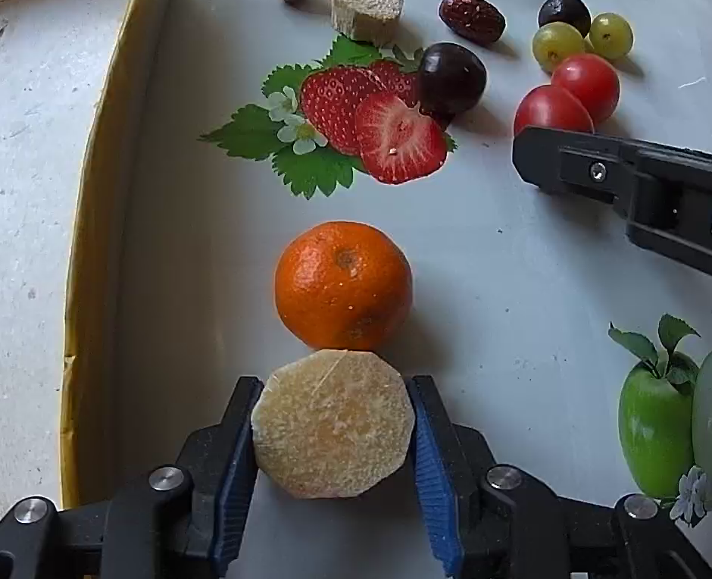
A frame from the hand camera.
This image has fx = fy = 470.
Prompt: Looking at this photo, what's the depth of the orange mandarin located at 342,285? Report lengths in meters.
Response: I'd say 0.111 meters.

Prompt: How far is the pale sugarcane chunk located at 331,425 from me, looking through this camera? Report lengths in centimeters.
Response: 10.0 centimeters, roughly.

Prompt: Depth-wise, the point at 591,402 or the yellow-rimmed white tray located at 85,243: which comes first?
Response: The yellow-rimmed white tray located at 85,243 is in front.

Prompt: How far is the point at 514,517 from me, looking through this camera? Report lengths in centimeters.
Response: Somewhere near 7.1 centimeters.

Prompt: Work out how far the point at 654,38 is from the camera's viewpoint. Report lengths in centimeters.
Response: The point at 654,38 sits about 20.4 centimeters away.

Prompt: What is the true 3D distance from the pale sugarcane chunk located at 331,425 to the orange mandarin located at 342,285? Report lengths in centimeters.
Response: Straight line: 3.3 centimeters.

